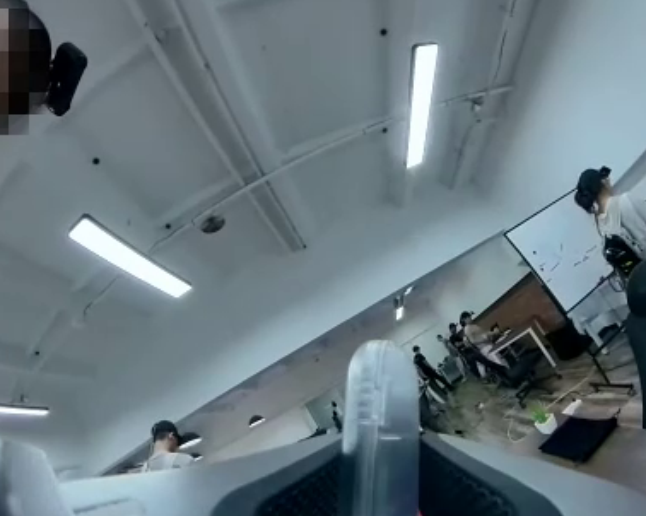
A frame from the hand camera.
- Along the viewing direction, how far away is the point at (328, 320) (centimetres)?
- 333.5 cm
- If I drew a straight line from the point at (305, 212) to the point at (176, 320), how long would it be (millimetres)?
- 2558 mm
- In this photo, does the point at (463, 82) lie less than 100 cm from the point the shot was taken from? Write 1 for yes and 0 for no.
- 0
